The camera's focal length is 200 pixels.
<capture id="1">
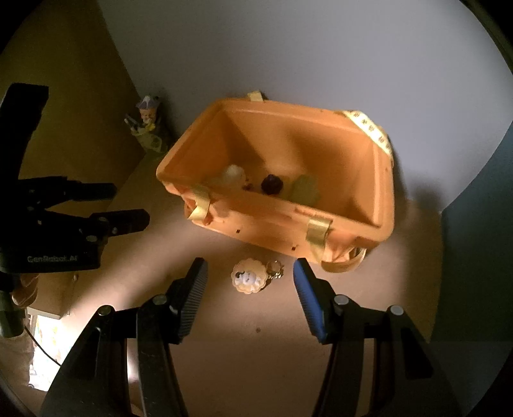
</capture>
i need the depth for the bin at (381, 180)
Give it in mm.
Roughly 195 millimeters.
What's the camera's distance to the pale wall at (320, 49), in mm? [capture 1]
Roughly 183 millimeters.
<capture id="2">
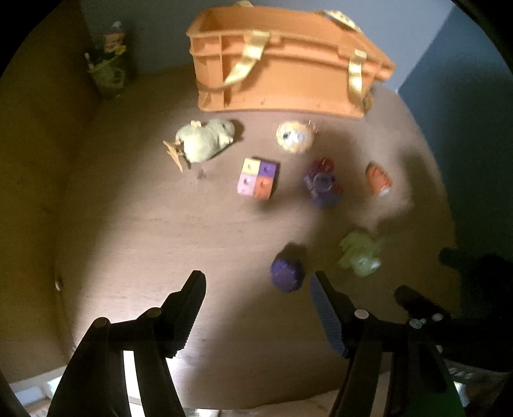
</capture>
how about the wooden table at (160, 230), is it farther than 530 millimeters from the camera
Nope.
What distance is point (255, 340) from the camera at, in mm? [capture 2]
Roughly 198 millimeters.
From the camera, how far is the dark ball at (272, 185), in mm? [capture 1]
Roughly 347 millimeters.
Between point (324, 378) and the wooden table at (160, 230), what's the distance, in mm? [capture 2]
Roughly 285 millimeters.
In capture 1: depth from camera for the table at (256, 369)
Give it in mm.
Roughly 222 millimeters.
